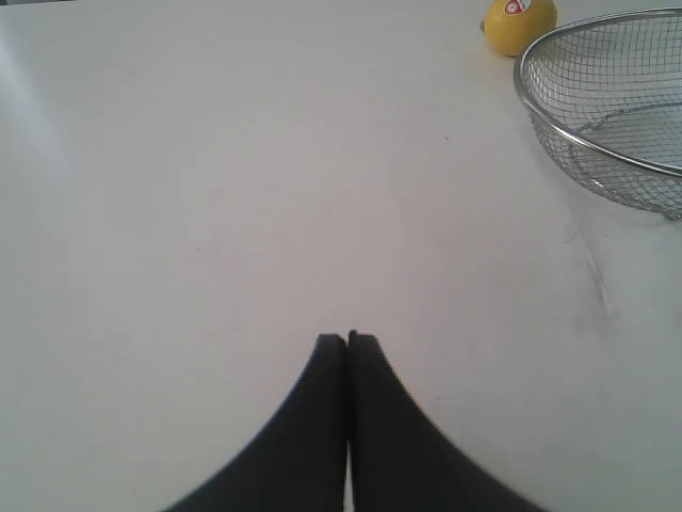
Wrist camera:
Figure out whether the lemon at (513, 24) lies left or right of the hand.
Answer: right
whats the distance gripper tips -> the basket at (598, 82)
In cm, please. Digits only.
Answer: 36
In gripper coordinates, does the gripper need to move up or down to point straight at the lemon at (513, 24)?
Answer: up
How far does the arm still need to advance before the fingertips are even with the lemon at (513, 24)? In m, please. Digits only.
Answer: 0.39
